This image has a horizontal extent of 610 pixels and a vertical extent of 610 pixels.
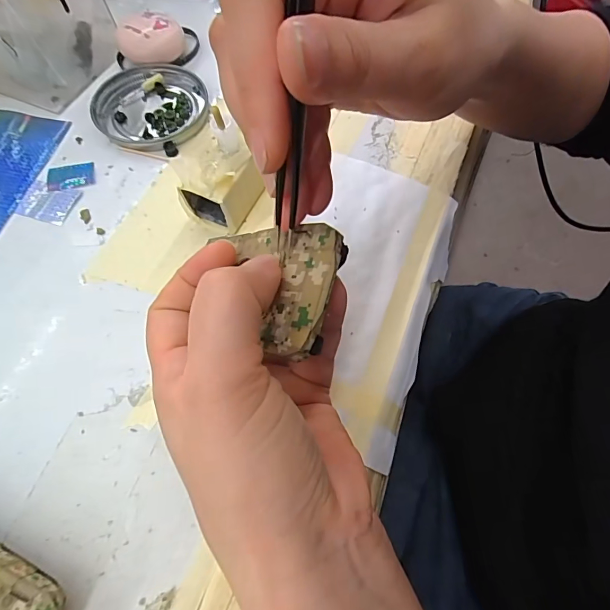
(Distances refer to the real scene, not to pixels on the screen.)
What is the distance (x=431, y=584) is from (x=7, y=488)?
28.7 centimetres

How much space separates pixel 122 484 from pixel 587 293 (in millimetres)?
1215

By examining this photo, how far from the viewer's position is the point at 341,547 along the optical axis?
4.61 inches

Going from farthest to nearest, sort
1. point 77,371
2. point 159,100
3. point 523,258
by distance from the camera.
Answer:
point 523,258 → point 159,100 → point 77,371

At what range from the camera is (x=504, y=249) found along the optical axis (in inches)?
42.36

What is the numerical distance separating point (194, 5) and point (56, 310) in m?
0.301

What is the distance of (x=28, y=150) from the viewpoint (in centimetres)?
30.5

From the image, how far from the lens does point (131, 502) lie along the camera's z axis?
202 millimetres

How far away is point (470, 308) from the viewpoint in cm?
38.7

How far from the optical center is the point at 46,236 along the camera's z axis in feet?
0.900

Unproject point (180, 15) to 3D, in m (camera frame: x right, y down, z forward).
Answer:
(-0.103, -0.254, 0.371)

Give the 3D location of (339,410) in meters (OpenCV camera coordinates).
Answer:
(0.021, 0.055, 0.200)

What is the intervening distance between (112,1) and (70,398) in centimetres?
33.2

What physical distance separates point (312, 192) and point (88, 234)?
0.602ft

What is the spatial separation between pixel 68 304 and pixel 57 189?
0.088 m

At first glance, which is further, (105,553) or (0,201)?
(0,201)

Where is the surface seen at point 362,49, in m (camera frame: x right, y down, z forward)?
(0.018, -0.071, 0.109)

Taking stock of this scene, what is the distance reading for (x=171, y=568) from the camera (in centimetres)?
18.7

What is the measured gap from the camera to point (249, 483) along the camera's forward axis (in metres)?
0.106

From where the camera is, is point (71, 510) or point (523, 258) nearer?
point (71, 510)

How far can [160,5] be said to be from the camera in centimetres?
37.0

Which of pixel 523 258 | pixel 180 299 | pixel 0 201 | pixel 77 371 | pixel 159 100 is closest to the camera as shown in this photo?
pixel 180 299
